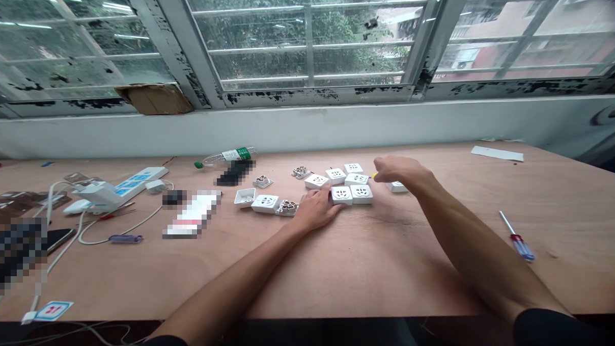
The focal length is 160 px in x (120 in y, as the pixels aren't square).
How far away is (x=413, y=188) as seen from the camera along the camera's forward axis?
24.5 cm

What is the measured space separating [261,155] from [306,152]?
0.647 feet

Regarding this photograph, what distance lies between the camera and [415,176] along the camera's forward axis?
24.0 cm

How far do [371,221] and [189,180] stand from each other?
60.1cm

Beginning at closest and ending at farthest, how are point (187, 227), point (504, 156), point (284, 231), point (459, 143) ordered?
point (284, 231), point (187, 227), point (504, 156), point (459, 143)

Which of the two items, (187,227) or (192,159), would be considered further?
(192,159)

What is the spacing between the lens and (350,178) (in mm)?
454

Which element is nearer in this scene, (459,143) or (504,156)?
(504,156)

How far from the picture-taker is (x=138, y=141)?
2.264 feet

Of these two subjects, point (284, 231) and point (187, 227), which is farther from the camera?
point (187, 227)

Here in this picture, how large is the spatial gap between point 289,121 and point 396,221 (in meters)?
0.547

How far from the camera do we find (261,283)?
0.832ft

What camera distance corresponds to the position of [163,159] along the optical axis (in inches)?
27.94

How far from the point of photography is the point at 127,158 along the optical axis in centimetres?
74.5

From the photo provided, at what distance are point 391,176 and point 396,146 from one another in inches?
20.85

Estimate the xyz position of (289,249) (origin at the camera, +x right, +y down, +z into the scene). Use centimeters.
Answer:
(-3.2, 18.2, 29.2)

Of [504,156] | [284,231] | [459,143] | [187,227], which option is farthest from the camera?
[459,143]

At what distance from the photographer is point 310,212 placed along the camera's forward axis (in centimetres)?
33.1

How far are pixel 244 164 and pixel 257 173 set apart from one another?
0.345ft

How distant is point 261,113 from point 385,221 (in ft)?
1.990

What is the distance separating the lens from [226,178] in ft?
1.839

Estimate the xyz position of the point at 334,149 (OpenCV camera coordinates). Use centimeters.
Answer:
(12.0, -14.1, 70.7)

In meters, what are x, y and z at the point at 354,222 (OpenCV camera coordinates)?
(0.106, 0.145, 0.356)
